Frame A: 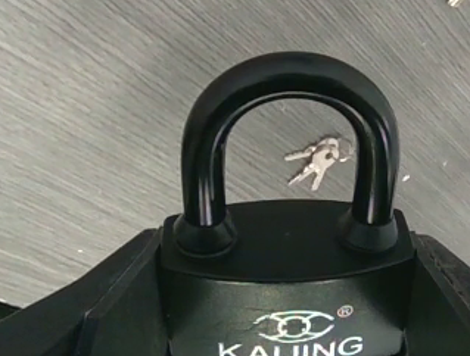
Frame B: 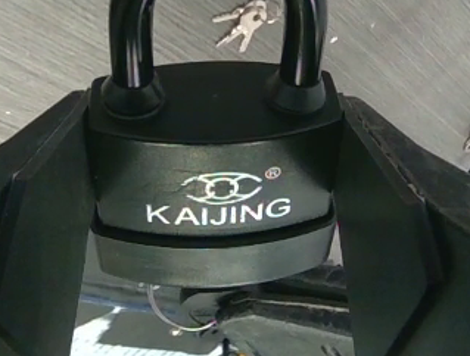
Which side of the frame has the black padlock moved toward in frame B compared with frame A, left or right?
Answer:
left
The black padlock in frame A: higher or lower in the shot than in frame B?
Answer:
lower
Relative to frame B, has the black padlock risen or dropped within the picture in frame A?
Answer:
dropped
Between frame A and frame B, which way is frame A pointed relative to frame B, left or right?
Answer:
left
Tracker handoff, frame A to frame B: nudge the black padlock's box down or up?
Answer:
up
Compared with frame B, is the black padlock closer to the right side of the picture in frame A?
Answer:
yes
